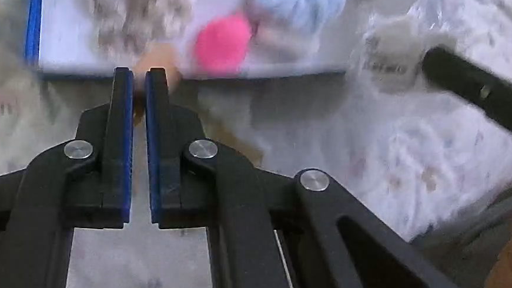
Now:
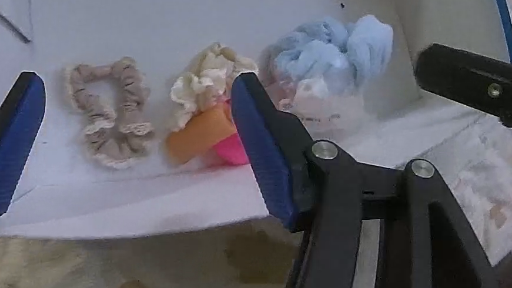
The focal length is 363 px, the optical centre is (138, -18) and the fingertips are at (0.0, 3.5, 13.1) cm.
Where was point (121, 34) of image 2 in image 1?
out of view
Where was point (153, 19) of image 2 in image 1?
out of view
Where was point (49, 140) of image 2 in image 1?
[65, 34]
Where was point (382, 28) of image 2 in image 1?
out of view
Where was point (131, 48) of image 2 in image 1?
out of view
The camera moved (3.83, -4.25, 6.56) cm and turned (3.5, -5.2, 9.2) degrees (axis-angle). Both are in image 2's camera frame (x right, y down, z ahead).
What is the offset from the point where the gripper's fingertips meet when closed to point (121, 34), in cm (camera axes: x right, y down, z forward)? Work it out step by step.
Same point in image 1: out of view, so can't triangulate
Depth by eye: about 26.7 cm
Right of the camera = (x - centre x) * depth / focal length = (121 - 138) * 26.7 / 363 = -1.3 cm
Down from the camera = (y - centre y) * depth / focal length = (34 - (-18)) * 26.7 / 363 = 3.8 cm
Offset = (right, down, depth) - fingertips = (-1.3, 3.8, 26.7) - (0.0, 3.5, 13.1) = (-1.3, 0.3, 13.6) cm
Between the fingers? no
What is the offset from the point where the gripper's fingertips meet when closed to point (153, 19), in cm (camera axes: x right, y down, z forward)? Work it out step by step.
Same point in image 1: out of view, so can't triangulate
Depth by eye: about 27.1 cm
Right of the camera = (x - centre x) * depth / focal length = (153 - 138) * 27.1 / 363 = 1.1 cm
Down from the camera = (y - centre y) * depth / focal length = (19 - (-18)) * 27.1 / 363 = 2.8 cm
Offset = (right, down, depth) - fingertips = (1.1, 2.8, 27.1) - (0.0, 3.5, 13.1) = (1.1, -0.7, 14.0) cm
Between the fingers? no
